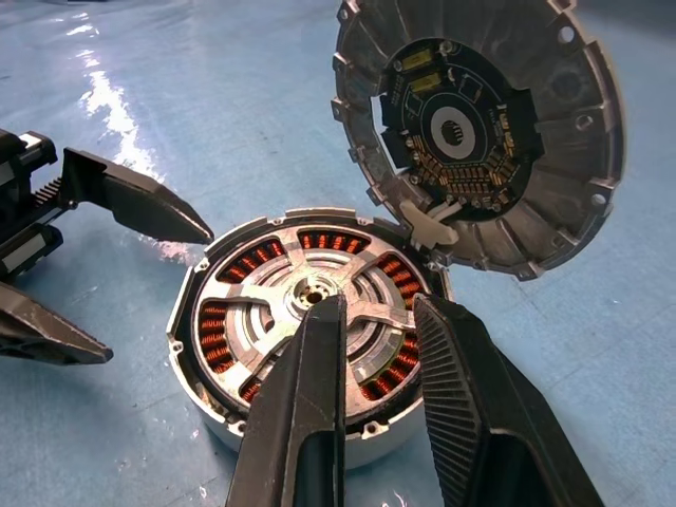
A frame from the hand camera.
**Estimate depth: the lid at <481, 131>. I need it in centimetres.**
~11.4cm

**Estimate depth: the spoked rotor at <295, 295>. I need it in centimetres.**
~14.9cm

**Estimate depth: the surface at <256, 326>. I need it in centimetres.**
~14.5cm

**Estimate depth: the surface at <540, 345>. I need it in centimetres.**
~16.7cm

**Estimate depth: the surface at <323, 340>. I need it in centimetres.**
~7.8cm

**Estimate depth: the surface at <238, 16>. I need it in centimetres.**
~43.9cm

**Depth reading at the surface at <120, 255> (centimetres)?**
~21.3cm

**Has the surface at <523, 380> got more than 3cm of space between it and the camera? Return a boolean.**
True

